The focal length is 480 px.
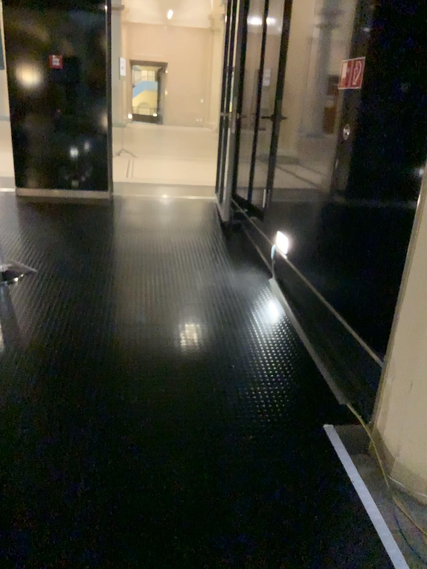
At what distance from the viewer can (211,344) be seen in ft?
9.44

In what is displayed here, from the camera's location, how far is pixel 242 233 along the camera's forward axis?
4871 mm

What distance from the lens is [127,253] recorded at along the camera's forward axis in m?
4.12

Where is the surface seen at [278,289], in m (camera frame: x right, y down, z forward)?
(0.50, 0.08, 3.65)

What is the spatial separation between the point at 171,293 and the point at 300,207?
1147mm

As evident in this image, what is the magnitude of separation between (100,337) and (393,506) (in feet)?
5.81

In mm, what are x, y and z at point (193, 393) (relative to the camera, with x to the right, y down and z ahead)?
(-97, 586, 2432)

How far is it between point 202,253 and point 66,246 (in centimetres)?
120

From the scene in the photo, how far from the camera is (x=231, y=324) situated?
3111mm

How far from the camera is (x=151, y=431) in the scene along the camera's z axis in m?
2.15

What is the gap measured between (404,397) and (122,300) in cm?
196

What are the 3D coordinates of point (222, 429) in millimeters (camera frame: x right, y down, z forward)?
(45, 694, 2201)

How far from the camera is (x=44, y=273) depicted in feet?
12.1

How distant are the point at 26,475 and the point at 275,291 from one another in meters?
2.23

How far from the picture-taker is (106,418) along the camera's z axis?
222cm

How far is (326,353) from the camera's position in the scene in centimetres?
279

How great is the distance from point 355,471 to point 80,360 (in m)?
1.51

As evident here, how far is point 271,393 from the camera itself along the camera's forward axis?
2475 mm
